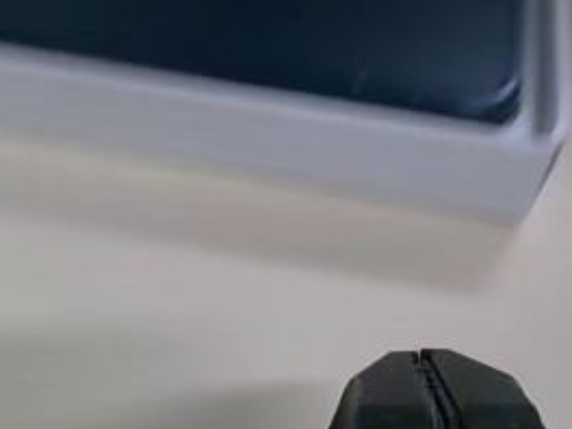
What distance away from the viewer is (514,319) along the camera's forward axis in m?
0.14

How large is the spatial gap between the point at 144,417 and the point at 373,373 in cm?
5.2

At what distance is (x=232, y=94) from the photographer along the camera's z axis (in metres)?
0.15

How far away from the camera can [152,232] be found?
0.484 feet

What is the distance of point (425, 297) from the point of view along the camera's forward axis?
14.5 cm

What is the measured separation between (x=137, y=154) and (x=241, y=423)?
56mm

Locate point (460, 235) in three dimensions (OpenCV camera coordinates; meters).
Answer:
(0.031, 0.004, 0.153)

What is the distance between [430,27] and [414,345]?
68mm

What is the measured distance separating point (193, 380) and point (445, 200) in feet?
0.19

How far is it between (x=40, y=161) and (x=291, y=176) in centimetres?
4.4

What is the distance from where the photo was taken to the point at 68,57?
15.8cm

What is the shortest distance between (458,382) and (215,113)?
0.09 m

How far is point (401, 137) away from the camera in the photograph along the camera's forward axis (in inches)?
6.04

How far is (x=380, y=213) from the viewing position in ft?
0.51

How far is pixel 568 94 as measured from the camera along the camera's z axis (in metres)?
0.17

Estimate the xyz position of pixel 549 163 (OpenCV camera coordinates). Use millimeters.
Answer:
(49, -9, 157)

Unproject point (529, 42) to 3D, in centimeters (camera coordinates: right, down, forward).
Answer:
(4.9, -3.5, 17.4)

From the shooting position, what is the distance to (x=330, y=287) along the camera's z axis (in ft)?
0.47
